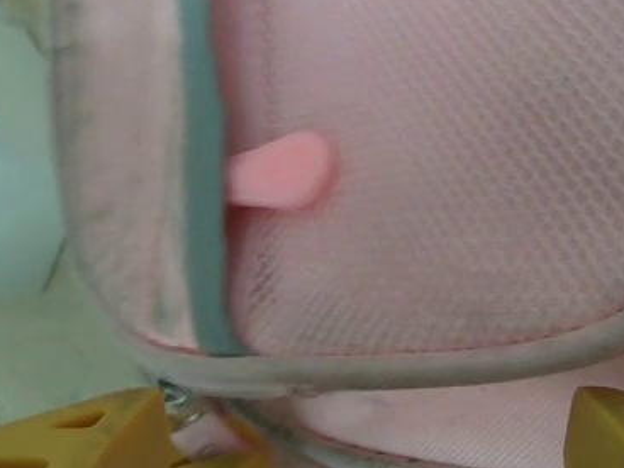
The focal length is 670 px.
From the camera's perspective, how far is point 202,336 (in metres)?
0.127

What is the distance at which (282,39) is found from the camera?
0.424 ft

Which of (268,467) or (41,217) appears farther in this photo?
(41,217)

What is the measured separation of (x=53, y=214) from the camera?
412mm

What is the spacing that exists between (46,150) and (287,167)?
12.08 inches

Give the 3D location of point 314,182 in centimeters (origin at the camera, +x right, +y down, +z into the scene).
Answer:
(0.1, -0.9, 11.7)

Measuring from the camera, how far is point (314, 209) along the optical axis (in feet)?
0.400

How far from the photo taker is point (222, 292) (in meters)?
0.129

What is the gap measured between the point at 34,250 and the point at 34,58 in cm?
13.5

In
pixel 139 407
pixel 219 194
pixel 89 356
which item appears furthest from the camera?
pixel 89 356

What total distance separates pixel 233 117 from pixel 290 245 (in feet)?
0.096

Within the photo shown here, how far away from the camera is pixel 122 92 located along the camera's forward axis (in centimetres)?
14.5

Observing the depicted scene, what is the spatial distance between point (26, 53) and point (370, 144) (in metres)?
0.415

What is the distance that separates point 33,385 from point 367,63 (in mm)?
406

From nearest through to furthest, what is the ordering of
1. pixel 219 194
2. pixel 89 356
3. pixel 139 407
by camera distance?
pixel 139 407 < pixel 219 194 < pixel 89 356

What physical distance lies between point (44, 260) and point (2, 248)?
0.029 metres

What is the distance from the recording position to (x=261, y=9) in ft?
0.435

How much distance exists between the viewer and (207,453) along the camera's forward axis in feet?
0.492

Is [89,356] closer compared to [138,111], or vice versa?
[138,111]

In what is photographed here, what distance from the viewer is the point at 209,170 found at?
5.10 inches

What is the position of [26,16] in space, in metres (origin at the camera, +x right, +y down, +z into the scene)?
(-0.214, -0.164, 0.504)

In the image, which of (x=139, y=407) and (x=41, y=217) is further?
(x=41, y=217)

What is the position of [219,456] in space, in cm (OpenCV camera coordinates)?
(-1.9, 4.7, 14.9)
